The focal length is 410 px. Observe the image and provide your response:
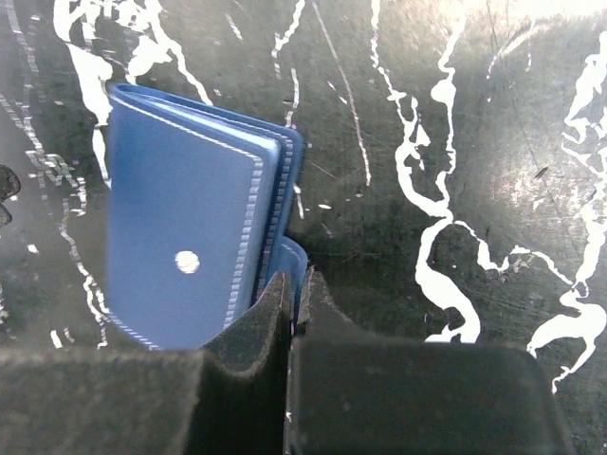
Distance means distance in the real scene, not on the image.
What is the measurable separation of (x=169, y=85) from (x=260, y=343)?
0.12 meters

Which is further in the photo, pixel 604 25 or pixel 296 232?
pixel 296 232

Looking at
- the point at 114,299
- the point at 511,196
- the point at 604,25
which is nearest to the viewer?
the point at 604,25

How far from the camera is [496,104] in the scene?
0.12 meters

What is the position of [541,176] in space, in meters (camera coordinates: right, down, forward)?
(0.075, -0.016, 0.126)

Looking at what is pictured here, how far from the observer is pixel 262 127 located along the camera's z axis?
150 mm

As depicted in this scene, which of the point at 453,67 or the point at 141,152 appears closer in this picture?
the point at 453,67

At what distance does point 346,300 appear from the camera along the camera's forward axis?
0.17 m

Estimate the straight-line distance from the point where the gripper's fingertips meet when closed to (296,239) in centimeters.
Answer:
2.2

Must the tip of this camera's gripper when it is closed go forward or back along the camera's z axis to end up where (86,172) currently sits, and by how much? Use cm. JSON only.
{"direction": "forward", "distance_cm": 4.3}

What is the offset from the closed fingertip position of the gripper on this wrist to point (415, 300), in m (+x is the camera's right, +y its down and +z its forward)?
(0.045, 0.009, 0.007)

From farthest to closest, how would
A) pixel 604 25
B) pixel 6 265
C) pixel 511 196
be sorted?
pixel 6 265 → pixel 511 196 → pixel 604 25

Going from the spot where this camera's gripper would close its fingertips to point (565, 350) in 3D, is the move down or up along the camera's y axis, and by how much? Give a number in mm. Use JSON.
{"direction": "down", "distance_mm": 25}

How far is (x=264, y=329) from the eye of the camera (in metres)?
0.09

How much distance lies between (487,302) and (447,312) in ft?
0.05

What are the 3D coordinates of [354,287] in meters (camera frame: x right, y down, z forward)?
(0.020, 0.024, 0.163)

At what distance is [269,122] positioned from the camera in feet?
0.50

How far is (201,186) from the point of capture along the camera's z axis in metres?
0.14

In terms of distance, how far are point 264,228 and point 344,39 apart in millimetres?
68

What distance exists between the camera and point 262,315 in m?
0.10

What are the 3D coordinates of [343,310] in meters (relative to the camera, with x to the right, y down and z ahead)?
(0.017, 0.034, 0.169)

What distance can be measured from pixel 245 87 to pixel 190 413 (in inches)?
5.36

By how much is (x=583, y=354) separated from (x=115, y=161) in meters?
0.19

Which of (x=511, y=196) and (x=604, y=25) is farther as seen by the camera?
(x=511, y=196)

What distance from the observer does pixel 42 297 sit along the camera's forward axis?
0.775 ft

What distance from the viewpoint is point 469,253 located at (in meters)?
0.14

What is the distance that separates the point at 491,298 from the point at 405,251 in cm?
3.5
